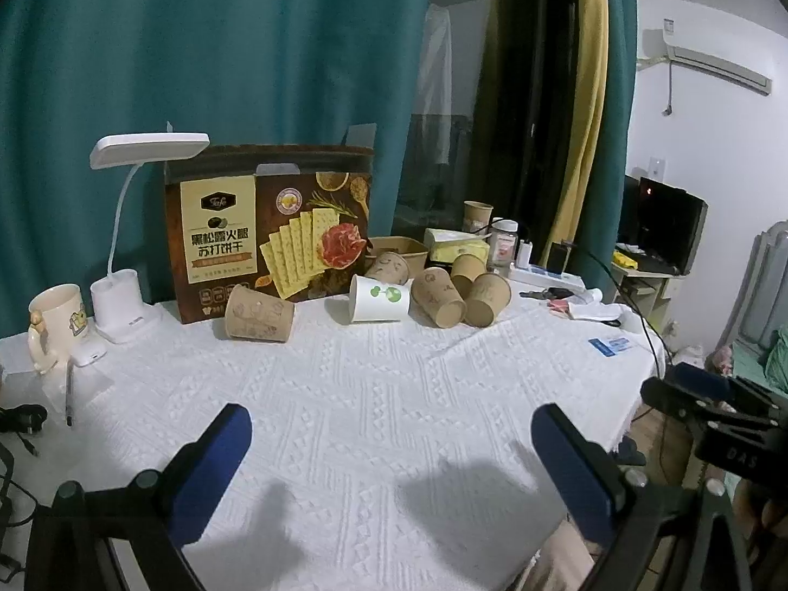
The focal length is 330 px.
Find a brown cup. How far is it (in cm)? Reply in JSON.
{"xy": [253, 315], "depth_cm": 40.1}
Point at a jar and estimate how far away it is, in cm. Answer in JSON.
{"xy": [503, 232], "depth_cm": 75.6}
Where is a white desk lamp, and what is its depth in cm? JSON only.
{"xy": [121, 310], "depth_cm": 38.1}
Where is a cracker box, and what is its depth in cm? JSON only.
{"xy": [274, 219], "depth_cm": 45.9}
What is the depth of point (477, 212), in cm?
76.0
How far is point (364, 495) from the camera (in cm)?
25.1
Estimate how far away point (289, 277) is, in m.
0.515
